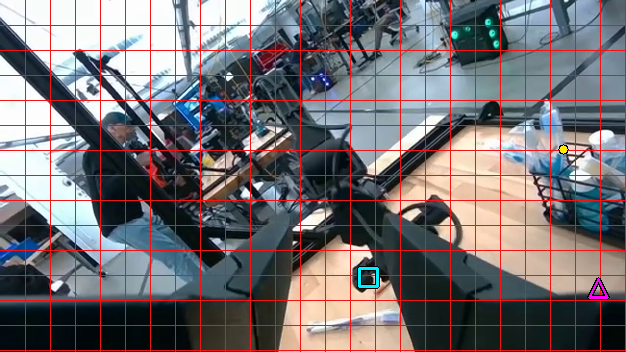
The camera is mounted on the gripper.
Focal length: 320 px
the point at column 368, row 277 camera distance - 469 mm
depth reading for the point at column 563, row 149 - 415 mm
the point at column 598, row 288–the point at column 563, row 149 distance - 175 mm
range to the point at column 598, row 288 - 379 mm
